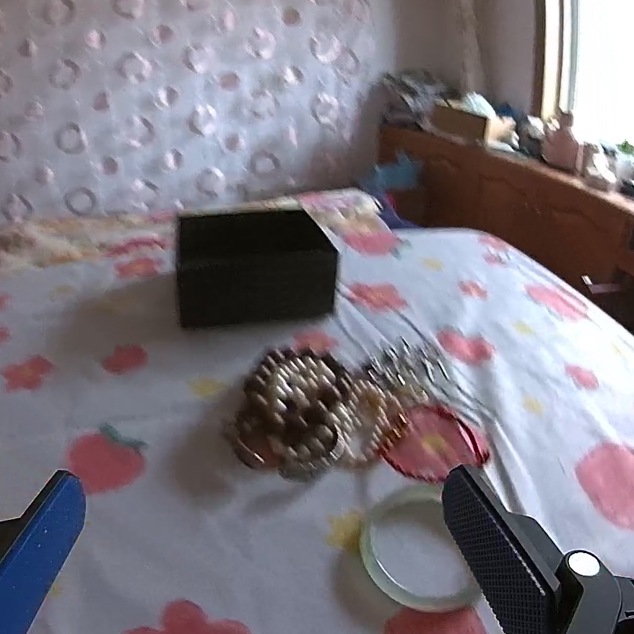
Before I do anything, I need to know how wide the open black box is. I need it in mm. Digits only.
122

